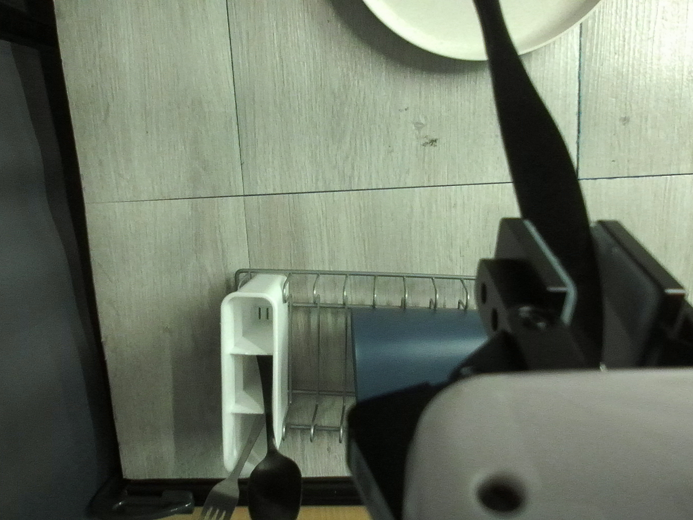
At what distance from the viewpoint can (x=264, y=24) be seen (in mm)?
462

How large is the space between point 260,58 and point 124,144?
152mm

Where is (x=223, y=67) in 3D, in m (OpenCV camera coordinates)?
(-0.112, -0.174, 0.471)

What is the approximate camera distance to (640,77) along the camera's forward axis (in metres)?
0.448

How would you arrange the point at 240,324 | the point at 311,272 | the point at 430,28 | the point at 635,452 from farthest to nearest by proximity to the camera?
the point at 311,272 → the point at 430,28 → the point at 240,324 → the point at 635,452

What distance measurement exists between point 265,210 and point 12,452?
0.961 ft

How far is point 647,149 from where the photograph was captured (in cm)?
45.8

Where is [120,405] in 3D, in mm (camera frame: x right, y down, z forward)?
(-235, 151, 540)

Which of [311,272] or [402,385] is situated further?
[311,272]

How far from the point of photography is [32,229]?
0.503m

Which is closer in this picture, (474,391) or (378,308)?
(474,391)

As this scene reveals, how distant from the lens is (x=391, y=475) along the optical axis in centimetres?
9.0

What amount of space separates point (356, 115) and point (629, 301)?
0.378 metres

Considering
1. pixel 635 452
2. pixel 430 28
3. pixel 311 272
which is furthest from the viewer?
pixel 311 272

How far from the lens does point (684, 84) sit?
0.446 m

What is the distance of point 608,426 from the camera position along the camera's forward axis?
7.2cm

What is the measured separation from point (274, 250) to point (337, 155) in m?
0.108

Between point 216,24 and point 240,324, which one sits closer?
point 240,324

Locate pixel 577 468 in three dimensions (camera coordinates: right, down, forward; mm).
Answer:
(30, 27, 67)

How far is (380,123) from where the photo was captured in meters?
0.470

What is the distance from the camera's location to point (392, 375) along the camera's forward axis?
41.5cm

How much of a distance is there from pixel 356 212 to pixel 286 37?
16.8 centimetres

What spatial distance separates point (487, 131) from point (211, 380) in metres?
0.360
